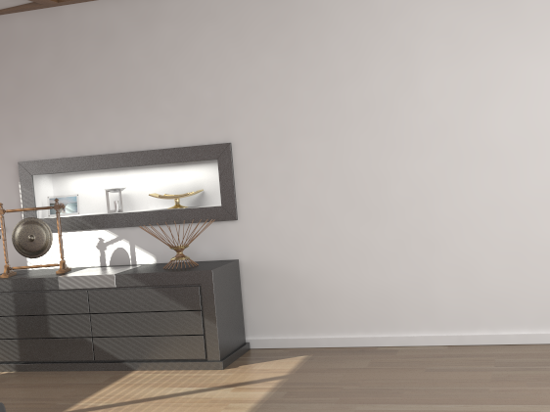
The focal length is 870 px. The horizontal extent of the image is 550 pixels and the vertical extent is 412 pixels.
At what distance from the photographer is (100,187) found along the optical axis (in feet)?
20.5

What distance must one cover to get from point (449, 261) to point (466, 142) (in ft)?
2.41

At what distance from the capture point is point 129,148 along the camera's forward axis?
5.90 meters

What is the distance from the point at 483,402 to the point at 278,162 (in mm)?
2161

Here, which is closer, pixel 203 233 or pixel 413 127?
pixel 413 127

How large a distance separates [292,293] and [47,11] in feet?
8.43

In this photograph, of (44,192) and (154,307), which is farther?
(44,192)

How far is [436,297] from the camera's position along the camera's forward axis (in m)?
5.39

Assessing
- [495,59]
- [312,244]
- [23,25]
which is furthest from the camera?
[23,25]

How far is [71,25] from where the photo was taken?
596cm

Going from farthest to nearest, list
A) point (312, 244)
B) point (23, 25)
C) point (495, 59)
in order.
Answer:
point (23, 25), point (312, 244), point (495, 59)

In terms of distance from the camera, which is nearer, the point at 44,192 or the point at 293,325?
the point at 293,325

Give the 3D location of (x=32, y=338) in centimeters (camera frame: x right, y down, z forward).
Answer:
(-157, 86, 557)

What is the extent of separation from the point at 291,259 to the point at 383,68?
1.35m

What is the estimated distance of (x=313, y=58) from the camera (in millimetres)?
5503

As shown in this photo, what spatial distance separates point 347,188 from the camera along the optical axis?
5.50 meters

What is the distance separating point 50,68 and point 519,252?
3364 millimetres

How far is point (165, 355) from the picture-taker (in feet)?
17.4

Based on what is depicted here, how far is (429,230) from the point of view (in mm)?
5375

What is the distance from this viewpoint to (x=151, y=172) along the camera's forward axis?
6140 millimetres

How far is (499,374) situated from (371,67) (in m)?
2.02

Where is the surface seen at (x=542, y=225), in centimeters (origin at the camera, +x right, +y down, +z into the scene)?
(159, 12, 519)

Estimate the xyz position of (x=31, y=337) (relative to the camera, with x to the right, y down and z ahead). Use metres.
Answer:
(-1.58, 0.85, 5.57)
